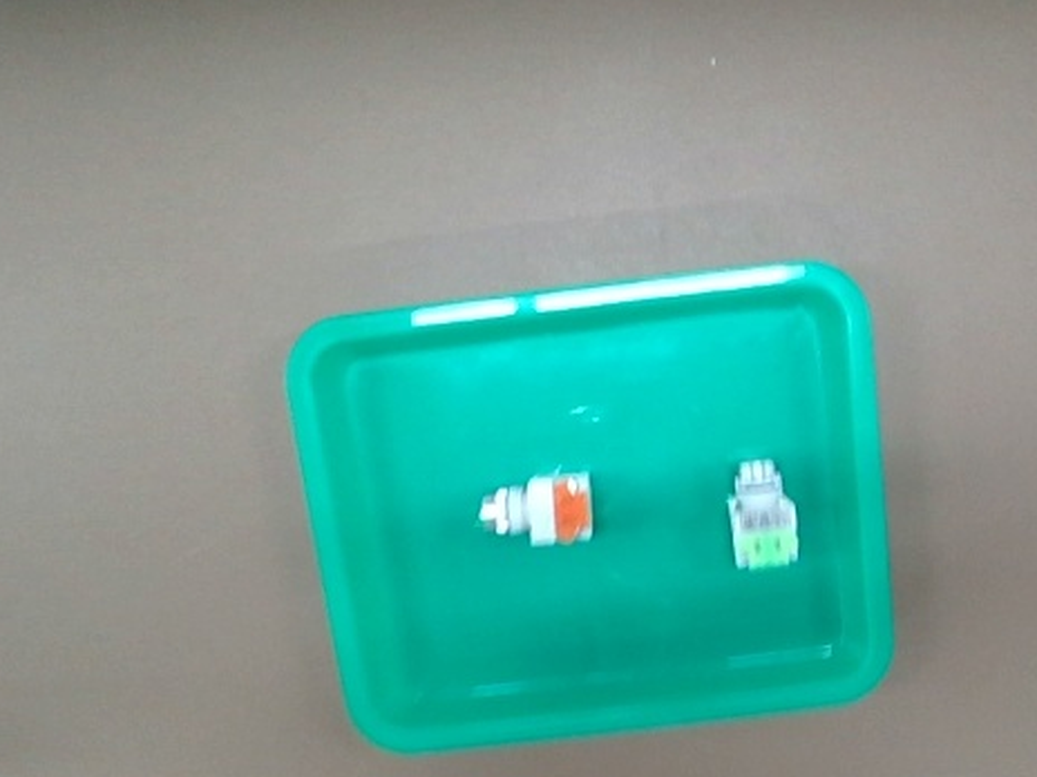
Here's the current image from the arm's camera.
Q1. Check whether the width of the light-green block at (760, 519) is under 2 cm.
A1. Nope

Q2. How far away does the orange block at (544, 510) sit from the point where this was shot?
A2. I'd say 50.8 cm.

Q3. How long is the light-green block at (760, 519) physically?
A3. Looks like 6.3 cm.

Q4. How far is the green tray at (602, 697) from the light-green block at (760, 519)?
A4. Best guess: 15.0 cm.

